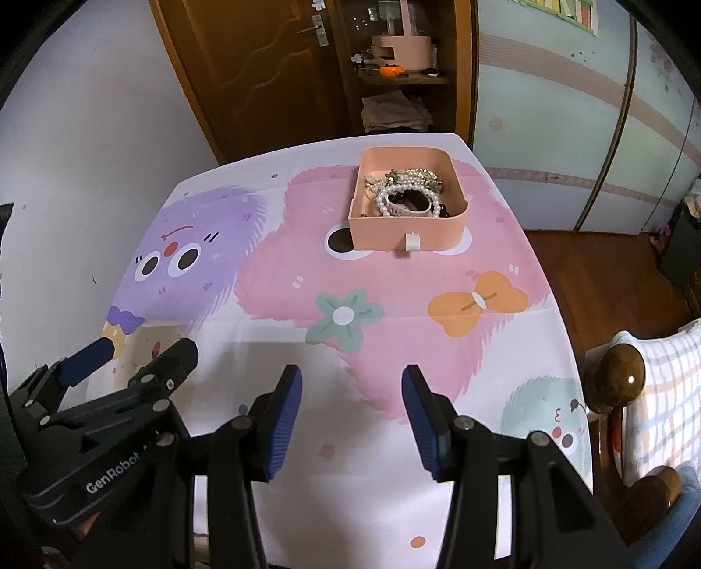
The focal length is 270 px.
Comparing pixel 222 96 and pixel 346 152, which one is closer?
pixel 346 152

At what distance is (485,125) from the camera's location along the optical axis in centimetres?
68.6

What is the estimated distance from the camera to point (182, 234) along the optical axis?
1.291ft

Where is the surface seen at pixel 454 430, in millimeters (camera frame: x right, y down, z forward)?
(31, 39, 70)

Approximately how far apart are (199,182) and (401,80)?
67.0cm

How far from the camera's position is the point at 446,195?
332mm

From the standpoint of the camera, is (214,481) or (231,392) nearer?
(214,481)

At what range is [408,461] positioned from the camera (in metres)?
0.185

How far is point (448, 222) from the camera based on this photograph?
0.253m

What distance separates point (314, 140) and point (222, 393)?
1514mm

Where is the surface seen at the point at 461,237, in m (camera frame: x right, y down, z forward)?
(0.128, -0.075, 0.288)

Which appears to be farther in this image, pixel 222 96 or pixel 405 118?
pixel 222 96

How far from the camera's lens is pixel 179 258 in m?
0.361

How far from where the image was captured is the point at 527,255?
27.0cm

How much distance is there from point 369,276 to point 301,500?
0.230 m

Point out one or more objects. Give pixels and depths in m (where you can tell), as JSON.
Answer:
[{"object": "wardrobe", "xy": [569, 109]}, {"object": "white watch band", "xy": [406, 212]}, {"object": "pink organizer", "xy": [401, 45]}, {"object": "cartoon-print cloth", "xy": [306, 271], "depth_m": 0.302}, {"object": "pink drawer box", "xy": [407, 236], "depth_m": 0.267}, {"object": "gold-toned chain", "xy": [416, 175]}]

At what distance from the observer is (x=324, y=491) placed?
0.591 ft

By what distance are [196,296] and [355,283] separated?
209 mm
